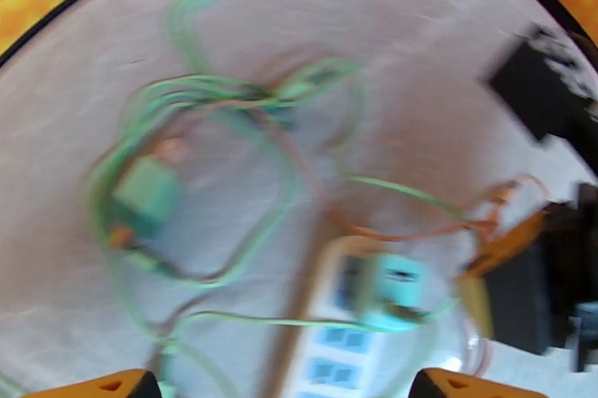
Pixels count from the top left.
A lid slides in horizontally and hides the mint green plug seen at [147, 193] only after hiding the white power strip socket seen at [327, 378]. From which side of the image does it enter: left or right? Right
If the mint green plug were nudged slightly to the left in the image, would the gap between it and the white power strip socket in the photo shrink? No
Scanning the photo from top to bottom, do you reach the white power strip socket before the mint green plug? No
